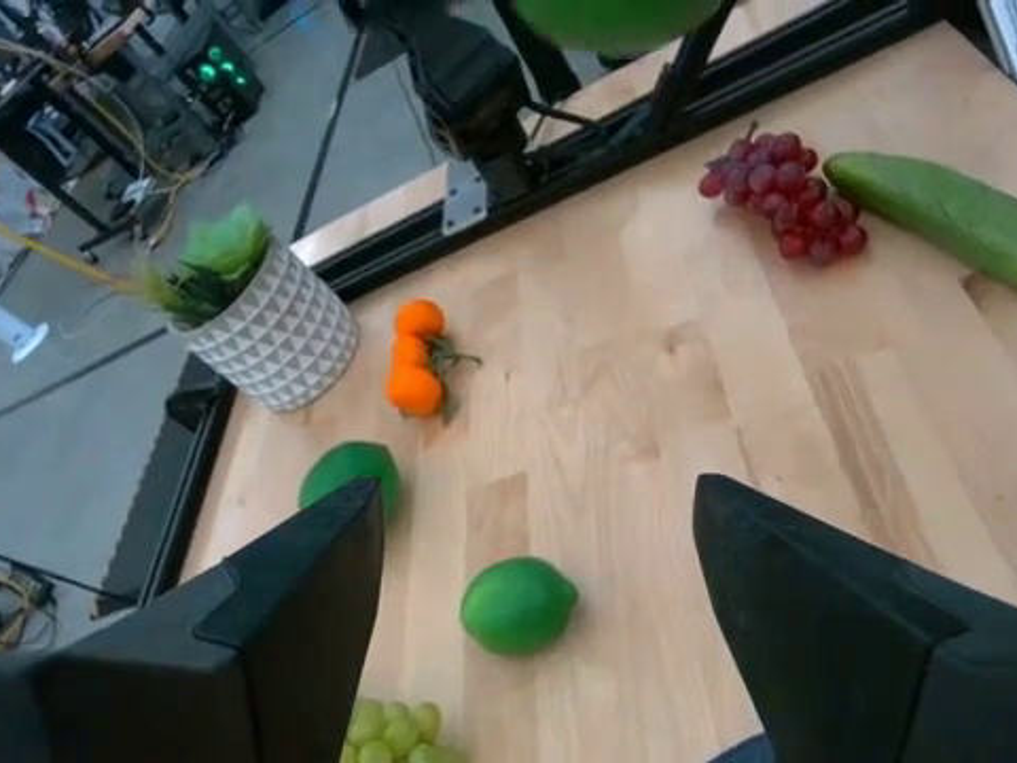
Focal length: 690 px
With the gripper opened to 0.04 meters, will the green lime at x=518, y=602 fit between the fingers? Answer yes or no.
no
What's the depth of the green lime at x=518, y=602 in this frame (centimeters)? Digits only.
37.4
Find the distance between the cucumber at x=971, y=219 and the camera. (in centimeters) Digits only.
37.4
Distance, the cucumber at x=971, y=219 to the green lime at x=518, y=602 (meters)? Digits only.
0.327
